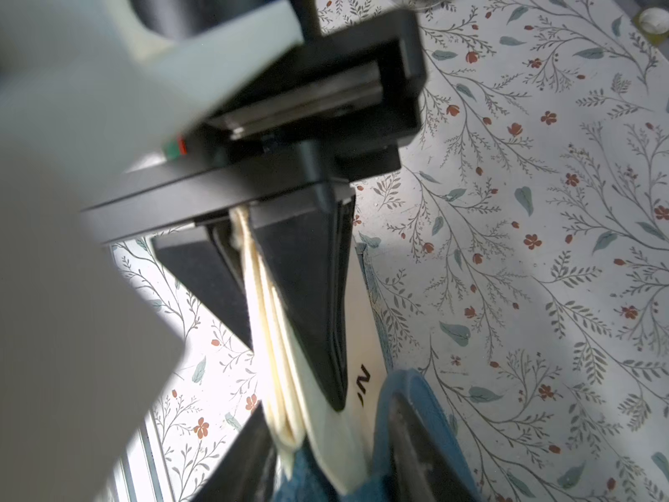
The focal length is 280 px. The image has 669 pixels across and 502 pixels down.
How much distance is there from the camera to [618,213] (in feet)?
0.976

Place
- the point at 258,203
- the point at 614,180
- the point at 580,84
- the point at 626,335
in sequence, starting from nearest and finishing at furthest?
the point at 258,203 < the point at 626,335 < the point at 614,180 < the point at 580,84

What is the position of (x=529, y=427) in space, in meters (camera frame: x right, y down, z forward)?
(0.191, 0.161, 0.277)

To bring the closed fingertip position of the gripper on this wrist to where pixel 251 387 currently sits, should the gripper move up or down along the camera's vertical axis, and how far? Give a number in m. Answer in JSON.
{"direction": "down", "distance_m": 0.094}

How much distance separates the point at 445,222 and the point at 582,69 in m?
0.239

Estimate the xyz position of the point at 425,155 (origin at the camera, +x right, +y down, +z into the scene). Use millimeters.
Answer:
(109, -107, 337)

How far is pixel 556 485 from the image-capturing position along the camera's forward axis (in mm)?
267

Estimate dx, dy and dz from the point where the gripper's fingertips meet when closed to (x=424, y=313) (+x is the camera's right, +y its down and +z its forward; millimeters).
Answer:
(97, 14, 212)

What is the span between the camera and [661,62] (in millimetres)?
317

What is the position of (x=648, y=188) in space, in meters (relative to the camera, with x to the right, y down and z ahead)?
(0.335, -0.062, 0.297)

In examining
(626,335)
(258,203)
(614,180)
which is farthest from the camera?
(614,180)

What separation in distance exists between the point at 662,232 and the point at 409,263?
25.8 centimetres

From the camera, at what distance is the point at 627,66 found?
32.1 centimetres

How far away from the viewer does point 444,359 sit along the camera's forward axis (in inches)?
11.71

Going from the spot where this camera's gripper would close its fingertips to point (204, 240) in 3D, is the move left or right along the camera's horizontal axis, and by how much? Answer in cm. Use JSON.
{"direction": "left", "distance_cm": 3.4}

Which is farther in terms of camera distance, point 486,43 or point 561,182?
point 486,43

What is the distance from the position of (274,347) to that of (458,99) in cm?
37.3

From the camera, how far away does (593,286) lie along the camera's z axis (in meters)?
0.290

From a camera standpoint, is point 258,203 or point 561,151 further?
point 561,151

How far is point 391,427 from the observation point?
0.088 meters

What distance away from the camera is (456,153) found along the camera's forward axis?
0.332 meters

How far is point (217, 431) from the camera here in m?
0.316

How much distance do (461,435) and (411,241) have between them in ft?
0.627

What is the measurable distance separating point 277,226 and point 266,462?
1.95 inches

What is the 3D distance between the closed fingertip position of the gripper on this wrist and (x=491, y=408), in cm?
26.5

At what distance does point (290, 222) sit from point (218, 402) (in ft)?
1.081
